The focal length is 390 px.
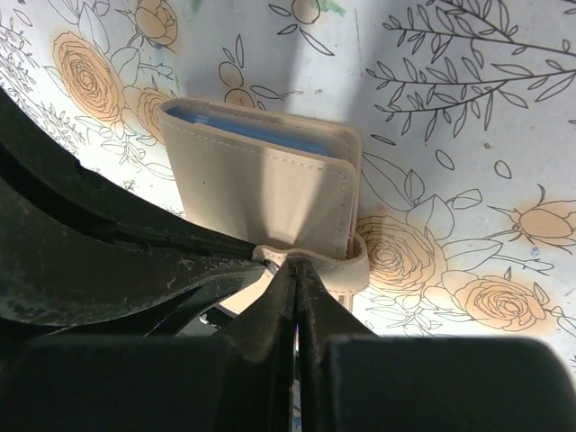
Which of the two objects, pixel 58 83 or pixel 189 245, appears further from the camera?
pixel 58 83

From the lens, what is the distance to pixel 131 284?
8.6 centimetres

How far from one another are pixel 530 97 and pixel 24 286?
0.11 meters

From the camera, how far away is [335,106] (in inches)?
4.69

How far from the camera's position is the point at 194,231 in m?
0.12

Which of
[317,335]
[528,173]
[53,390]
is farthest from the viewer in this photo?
[528,173]

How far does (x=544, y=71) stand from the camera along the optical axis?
0.09 m

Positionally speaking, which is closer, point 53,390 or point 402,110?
point 53,390

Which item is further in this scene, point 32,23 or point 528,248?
point 32,23

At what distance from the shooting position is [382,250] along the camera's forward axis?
0.476ft

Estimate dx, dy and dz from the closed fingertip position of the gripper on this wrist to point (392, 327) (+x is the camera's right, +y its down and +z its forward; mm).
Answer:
(42, 29, 20)

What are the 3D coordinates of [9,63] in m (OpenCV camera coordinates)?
(-0.137, -0.075, 0.195)

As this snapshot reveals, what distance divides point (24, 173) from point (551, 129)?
0.376 feet

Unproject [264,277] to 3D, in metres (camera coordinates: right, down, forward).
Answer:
(-0.010, 0.026, 0.162)

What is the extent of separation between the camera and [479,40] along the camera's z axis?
0.09 meters

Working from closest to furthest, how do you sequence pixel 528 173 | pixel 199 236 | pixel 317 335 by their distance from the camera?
pixel 317 335 < pixel 528 173 < pixel 199 236

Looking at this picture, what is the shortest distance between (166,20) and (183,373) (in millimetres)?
130

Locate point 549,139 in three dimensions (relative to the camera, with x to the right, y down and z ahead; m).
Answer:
(0.065, -0.019, 0.094)

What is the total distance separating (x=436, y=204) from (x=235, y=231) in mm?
78

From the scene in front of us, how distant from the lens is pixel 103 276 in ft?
0.26

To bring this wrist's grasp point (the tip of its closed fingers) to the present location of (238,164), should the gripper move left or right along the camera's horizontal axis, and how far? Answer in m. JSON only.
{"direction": "left", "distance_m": 0.021}

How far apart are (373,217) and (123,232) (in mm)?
82

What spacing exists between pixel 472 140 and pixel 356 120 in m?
0.03

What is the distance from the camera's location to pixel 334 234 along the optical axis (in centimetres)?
13.5

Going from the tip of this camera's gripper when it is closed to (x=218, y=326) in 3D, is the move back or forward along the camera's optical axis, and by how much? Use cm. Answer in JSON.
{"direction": "forward", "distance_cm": 11.5}

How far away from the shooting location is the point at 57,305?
2.31 inches

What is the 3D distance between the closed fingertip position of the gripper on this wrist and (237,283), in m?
0.02
